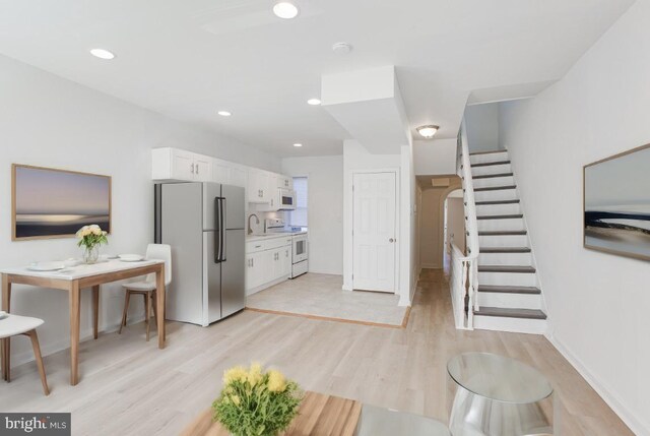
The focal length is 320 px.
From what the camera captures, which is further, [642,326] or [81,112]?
[81,112]

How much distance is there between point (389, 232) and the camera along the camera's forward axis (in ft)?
17.2

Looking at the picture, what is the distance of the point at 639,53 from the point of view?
2.01m

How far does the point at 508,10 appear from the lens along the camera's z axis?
201cm

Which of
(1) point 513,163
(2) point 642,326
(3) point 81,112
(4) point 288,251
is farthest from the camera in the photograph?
(4) point 288,251

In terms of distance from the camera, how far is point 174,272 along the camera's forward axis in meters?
3.96

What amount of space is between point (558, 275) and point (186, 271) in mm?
4141

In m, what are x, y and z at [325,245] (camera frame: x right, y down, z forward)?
(0.01, 0.60, 6.93)

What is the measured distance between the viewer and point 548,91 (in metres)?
3.40

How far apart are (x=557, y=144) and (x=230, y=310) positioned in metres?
4.19

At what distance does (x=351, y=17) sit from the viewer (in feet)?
6.83

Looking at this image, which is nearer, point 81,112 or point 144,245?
point 81,112

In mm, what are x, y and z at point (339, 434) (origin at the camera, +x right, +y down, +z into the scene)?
(57, 840, 1240)

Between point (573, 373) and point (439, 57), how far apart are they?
9.43 feet

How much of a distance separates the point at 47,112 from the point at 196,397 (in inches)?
114

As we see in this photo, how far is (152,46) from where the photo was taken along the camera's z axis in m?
2.46

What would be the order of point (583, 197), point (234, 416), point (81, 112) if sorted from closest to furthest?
1. point (234, 416)
2. point (583, 197)
3. point (81, 112)

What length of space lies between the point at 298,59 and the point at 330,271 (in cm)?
494

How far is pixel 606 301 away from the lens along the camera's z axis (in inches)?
93.8

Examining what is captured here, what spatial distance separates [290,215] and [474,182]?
399 cm

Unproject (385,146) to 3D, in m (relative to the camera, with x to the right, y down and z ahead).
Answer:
(0.88, -1.04, 4.65)

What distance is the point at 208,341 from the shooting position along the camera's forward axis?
11.0ft
